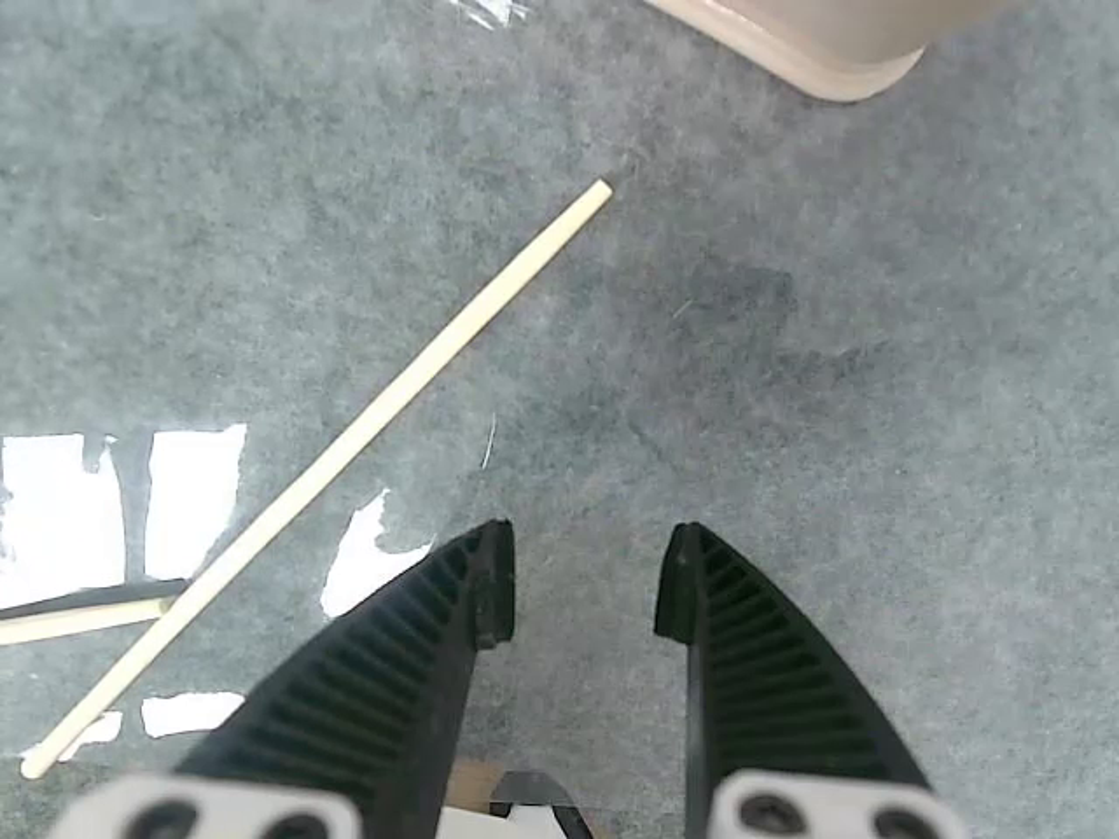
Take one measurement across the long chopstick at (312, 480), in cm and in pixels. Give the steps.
Actual size ≈ 20.1 cm
Endpoints: (23, 773), (606, 184)
Size in the image = √((606 − 23)² + (773 − 184)²) = 829 px
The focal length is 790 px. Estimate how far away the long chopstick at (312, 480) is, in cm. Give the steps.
Depth = focal length × actual size ÷ size in the image = 790 × 20.1 ÷ 829 = 19.2 cm
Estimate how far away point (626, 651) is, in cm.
19.8
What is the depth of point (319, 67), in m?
0.17
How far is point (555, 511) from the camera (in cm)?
19.1
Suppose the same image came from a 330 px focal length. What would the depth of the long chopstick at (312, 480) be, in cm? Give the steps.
Depth = focal length × actual size ÷ size in the image = 330 × 20.1 ÷ 829 = 8.0 cm
